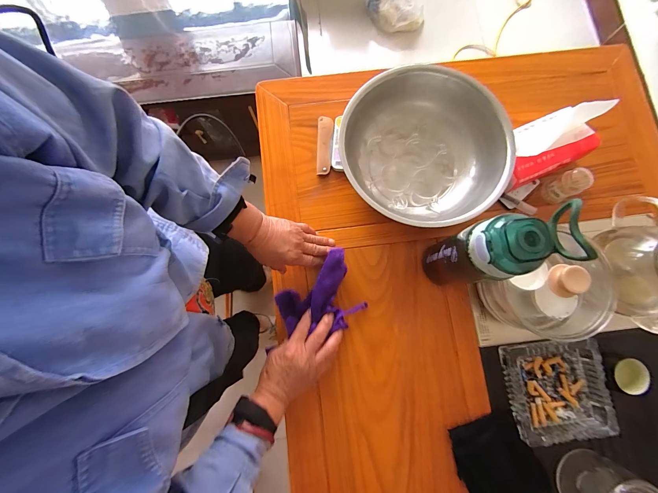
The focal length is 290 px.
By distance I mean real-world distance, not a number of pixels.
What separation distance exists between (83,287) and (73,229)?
0.042 metres

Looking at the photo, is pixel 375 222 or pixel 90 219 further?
pixel 375 222

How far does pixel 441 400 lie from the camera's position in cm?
49.0

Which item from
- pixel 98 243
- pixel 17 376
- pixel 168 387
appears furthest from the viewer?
pixel 168 387

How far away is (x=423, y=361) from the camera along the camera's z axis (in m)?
0.501

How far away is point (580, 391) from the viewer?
502mm

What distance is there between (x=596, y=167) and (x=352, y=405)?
651 millimetres

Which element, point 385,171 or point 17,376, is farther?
point 385,171

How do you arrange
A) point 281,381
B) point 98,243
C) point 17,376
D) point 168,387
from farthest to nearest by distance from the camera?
point 281,381, point 168,387, point 98,243, point 17,376

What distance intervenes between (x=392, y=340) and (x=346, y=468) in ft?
0.712

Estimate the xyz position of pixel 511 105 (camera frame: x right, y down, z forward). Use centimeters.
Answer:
(37.2, -28.8, 59.7)

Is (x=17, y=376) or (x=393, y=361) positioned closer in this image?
(x=17, y=376)

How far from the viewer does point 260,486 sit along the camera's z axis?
4.113 feet

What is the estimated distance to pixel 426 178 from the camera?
1.857ft

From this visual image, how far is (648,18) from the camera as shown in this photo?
1222 millimetres

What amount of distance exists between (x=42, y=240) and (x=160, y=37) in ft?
3.473

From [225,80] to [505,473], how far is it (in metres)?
1.131

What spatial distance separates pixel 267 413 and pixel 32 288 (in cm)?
33.3

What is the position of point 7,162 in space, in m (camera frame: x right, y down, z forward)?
(-0.176, -0.046, 0.160)

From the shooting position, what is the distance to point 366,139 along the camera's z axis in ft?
1.842

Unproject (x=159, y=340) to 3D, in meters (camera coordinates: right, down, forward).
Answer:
(-0.144, 0.080, 0.249)

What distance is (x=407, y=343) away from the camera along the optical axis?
19.98 inches

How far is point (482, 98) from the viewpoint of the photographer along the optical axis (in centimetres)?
50.3
